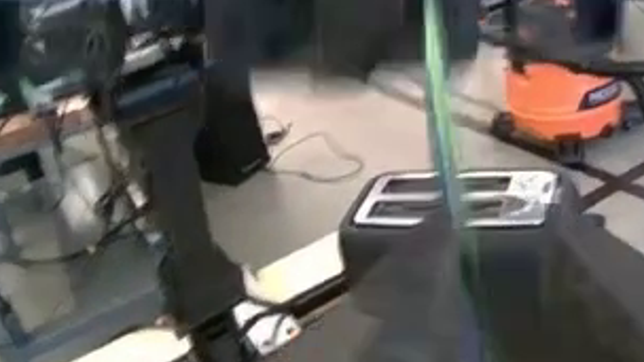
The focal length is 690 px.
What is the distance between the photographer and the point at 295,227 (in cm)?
294.9

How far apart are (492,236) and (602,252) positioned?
1.845 ft

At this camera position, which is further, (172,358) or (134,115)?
(172,358)

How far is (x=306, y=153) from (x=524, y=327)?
3000mm

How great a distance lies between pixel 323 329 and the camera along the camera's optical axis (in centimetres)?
6.9

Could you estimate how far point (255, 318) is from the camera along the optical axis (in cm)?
85.4

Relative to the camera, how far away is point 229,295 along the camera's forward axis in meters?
0.790

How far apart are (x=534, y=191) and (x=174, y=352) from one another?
0.486 metres

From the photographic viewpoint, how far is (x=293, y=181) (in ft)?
11.077

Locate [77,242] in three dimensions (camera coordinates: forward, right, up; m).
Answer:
(3.000, -0.981, -0.243)

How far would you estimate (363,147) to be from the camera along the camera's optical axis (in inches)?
138.10

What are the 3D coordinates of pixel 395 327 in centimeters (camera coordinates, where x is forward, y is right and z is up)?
(6.8, 0.7, -1.4)

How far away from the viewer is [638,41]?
3.713m

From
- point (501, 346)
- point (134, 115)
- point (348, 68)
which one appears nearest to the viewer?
point (348, 68)

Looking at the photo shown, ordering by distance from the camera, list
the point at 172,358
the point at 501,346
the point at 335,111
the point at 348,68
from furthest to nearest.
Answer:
the point at 335,111, the point at 172,358, the point at 501,346, the point at 348,68

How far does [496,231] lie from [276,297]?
0.385 m

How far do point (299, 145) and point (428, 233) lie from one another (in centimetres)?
365.8

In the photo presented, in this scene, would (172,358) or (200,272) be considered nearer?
(200,272)

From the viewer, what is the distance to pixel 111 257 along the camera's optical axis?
2833 mm

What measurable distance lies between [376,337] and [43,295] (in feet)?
9.296

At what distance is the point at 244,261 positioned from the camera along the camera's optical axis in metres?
2.798

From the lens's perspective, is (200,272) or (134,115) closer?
(134,115)

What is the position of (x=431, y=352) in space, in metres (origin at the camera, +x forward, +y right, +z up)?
(0.063, 0.010, -0.016)
